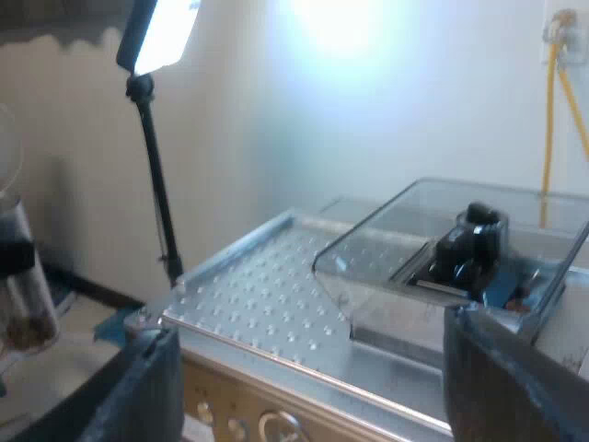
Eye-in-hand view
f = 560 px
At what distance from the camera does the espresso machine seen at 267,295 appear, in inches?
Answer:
17.6 inches.
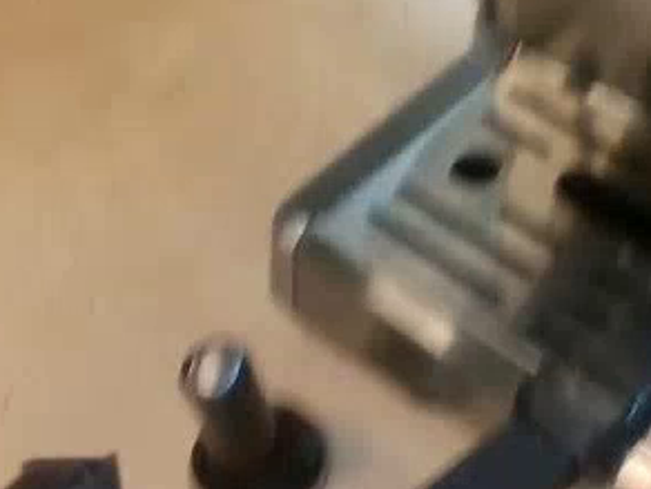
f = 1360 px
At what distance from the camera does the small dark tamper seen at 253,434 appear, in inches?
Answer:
18.5 inches.
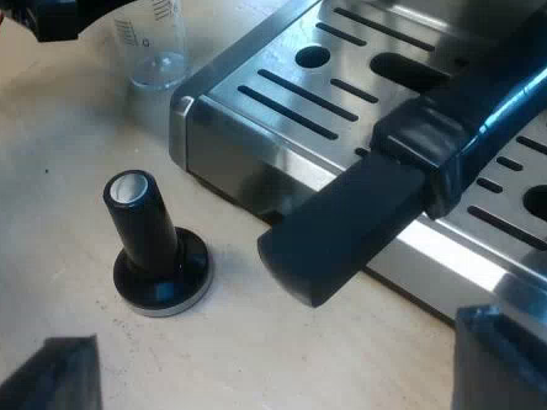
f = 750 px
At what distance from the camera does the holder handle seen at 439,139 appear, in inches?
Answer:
8.0 inches.
